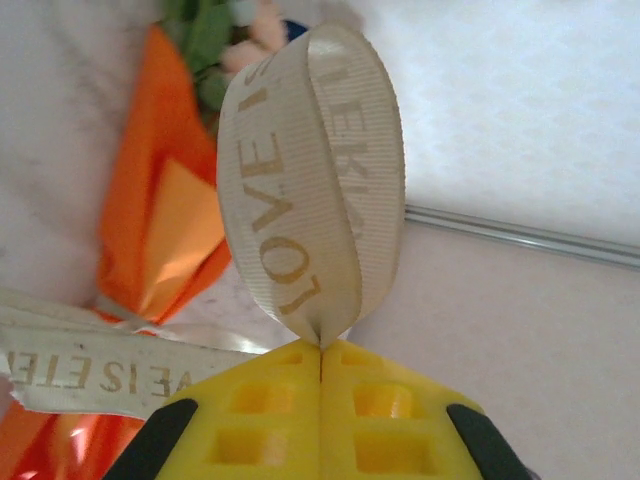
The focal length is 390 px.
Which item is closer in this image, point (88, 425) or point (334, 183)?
point (334, 183)

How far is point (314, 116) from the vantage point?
0.08 m

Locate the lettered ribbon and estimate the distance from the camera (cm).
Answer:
[312,170], 7.8 cm

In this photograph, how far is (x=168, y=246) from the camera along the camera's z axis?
0.31 meters

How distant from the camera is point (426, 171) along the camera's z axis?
76.3cm

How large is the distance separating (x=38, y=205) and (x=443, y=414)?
33.1cm

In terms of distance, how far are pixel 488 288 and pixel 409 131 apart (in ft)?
1.21

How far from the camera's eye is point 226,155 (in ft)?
0.30

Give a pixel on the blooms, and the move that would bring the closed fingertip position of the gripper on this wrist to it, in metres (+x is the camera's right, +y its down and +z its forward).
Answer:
(264, 28), offset (-0.051, -0.225, 0.267)

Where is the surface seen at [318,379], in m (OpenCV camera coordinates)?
(0.000, 0.026, 0.071)

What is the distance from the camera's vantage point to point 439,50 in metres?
0.49

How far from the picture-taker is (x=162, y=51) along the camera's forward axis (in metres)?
0.30

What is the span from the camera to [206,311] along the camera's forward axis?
0.47 meters

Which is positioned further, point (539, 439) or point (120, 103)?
point (539, 439)

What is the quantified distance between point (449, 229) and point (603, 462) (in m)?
0.48

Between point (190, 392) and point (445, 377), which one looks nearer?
point (190, 392)

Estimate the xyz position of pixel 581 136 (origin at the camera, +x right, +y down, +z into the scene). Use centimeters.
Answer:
(35.1, -13.6, 51.7)

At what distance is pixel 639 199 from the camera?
0.58m

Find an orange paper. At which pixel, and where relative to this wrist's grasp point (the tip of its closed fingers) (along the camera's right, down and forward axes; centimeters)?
(158, 214), offset (-12.8, -4.8, 21.3)

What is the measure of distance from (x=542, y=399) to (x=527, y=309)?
16.3 centimetres
